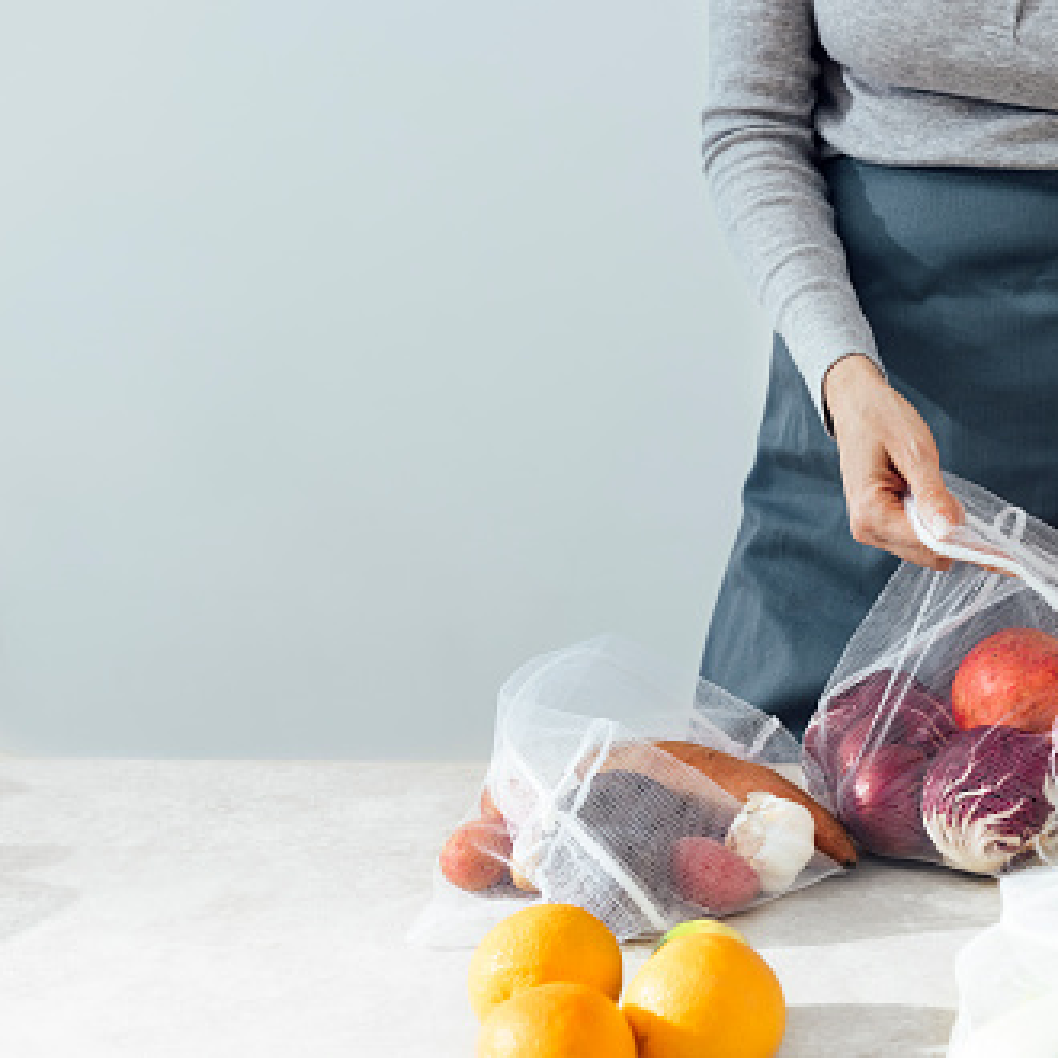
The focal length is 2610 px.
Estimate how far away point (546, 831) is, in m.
1.372
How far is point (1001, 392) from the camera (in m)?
1.787
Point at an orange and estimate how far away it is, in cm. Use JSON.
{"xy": [543, 953], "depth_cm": 124.2}
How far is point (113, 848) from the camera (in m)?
1.484
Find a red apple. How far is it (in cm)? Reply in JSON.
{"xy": [1027, 687], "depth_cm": 144.9}
